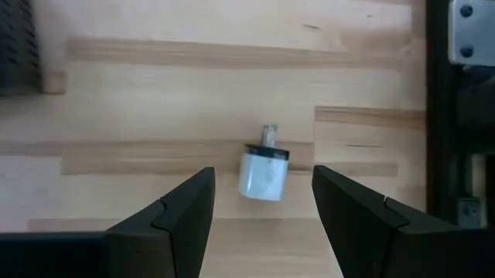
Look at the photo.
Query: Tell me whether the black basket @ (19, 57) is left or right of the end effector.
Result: left
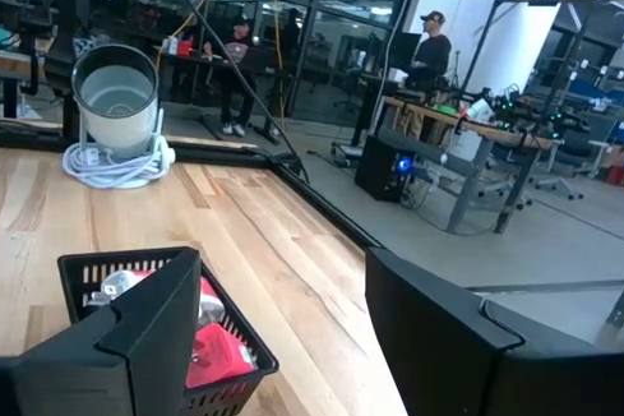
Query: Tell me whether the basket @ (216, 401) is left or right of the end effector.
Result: left
